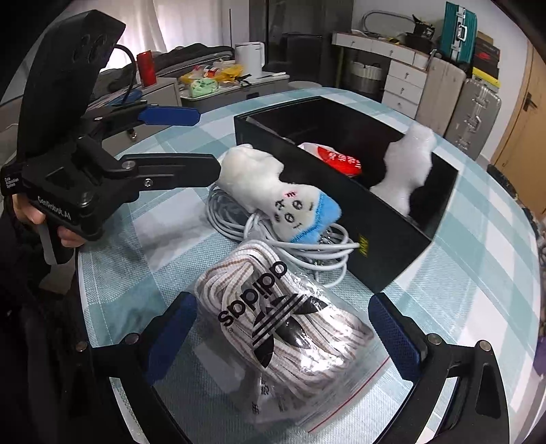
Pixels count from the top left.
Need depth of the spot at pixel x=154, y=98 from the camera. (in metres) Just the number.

0.534

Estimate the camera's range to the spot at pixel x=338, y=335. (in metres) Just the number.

0.098

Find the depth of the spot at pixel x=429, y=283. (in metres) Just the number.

0.157

